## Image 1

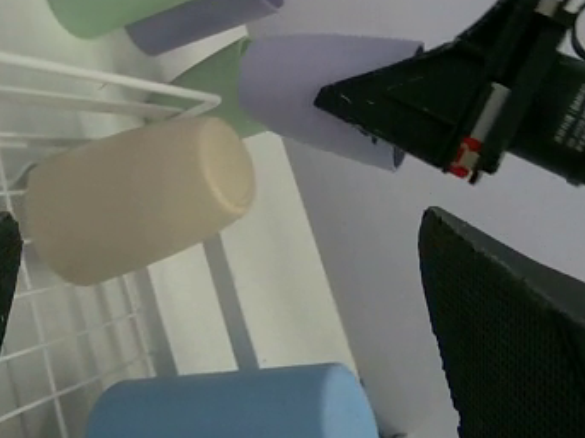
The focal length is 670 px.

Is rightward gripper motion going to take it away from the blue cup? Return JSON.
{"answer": false}

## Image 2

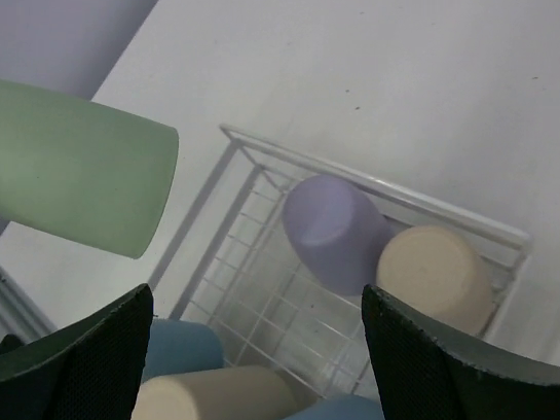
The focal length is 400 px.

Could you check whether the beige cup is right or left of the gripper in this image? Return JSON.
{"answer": "right"}

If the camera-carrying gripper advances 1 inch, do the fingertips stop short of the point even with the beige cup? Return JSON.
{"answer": true}

